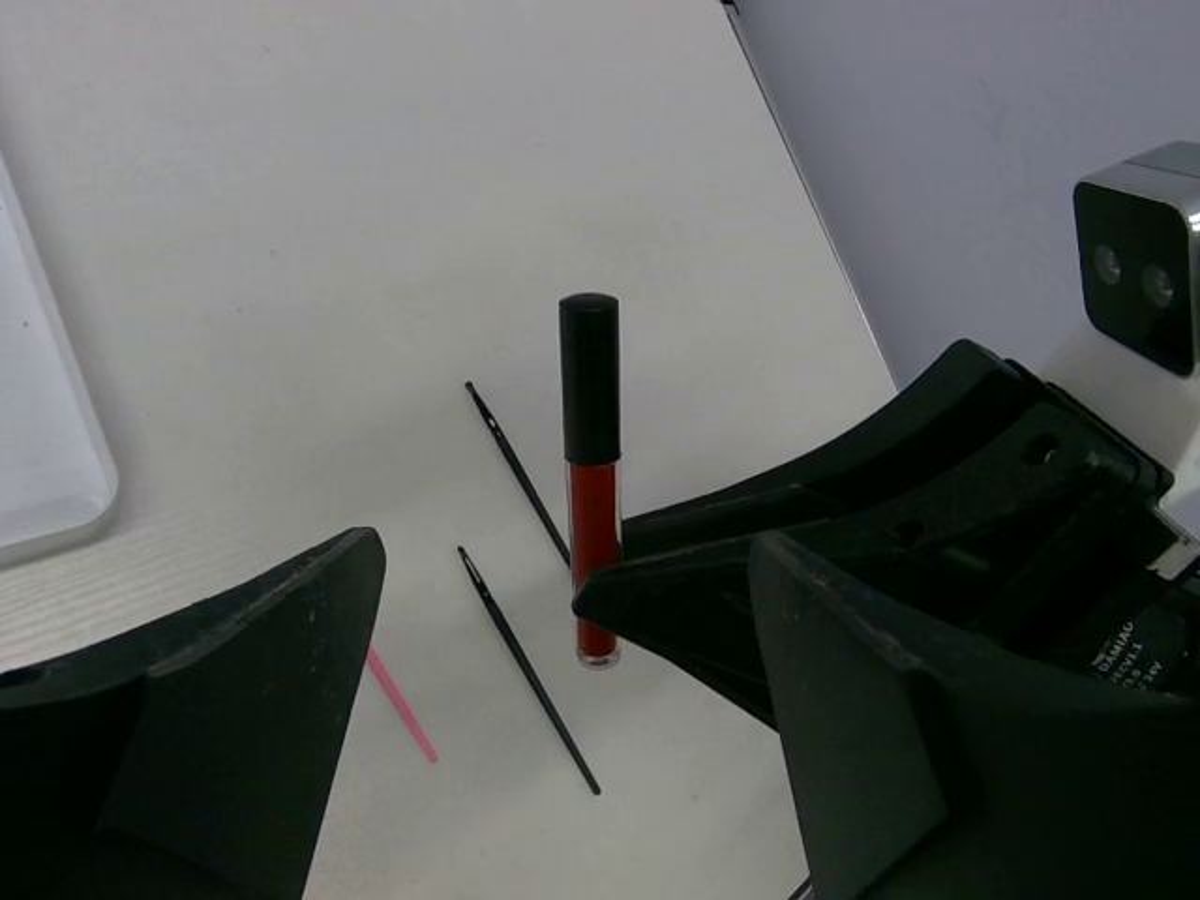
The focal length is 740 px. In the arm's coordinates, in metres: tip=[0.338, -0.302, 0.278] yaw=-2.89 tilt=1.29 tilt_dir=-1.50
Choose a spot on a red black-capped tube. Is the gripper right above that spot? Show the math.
Red black-capped tube: at (589, 342)
Going straight down, the gripper lands at: (295, 648)
Gap right in the image: about 0.000 m
Gap up in the image: about 0.042 m
Image right, in the arm's axes = (cos(yaw), sin(yaw)) = (cos(-2.89), sin(-2.89)) = (-0.969, -0.249)
Image up, in the arm's axes = (-sin(yaw), cos(yaw)) = (0.249, -0.969)
Move = gap right * image right + gap up * image up = 0.000 * (-0.969, -0.249) + 0.042 * (0.249, -0.969) = (0.010, -0.041) m
Target = tip + move = (0.338, -0.302) + (0.010, -0.041) = (0.348, -0.343) m
Distance to move = sqrt(0.010^2 + (-0.041)^2) = 0.042 m
Lined up (within 0.02 m)? 0.042 >= 0.02, so no
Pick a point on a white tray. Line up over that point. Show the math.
White tray: at (57, 460)
Going straight down, the gripper lands at: (295, 648)
Gap right in the image: about -0.111 m
Gap up in the image: about 0.073 m
Image right, in the arm's axes = (cos(yaw), sin(yaw)) = (cos(-2.89), sin(-2.89)) = (-0.969, -0.249)
Image up, in the arm's axes = (-sin(yaw), cos(yaw)) = (0.249, -0.969)
Move = gap right * image right + gap up * image up = -0.111 * (-0.969, -0.249) + 0.073 * (0.249, -0.969) = (0.126, -0.043) m
Target = tip + move = (0.338, -0.302) + (0.126, -0.043) = (0.464, -0.345) m
Distance to move = sqrt(0.126^2 + (-0.043)^2) = 0.133 m
Lined up before moving (within 0.02 m)? 0.133 >= 0.02, so no
